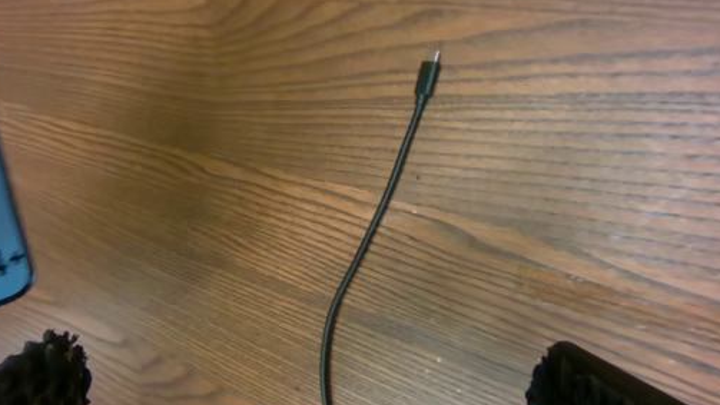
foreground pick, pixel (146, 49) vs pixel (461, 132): pixel (461, 132)
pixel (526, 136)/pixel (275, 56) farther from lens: pixel (275, 56)
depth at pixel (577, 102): 254 millimetres
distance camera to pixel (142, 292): 363 millimetres
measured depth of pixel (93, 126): 389 millimetres
